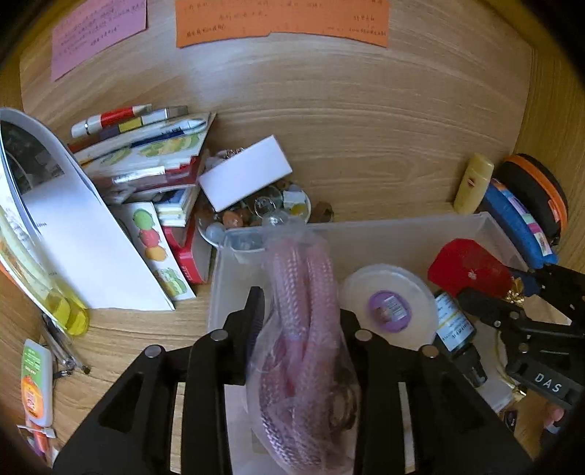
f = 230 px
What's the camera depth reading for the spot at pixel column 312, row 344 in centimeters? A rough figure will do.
8

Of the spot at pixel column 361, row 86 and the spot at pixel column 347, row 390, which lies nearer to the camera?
spot at pixel column 347, row 390

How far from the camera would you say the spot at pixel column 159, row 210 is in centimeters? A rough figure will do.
14

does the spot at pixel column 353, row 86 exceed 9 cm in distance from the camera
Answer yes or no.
yes

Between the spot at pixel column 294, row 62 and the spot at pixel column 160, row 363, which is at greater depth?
spot at pixel column 294, row 62

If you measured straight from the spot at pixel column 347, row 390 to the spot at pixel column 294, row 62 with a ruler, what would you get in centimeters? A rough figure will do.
24

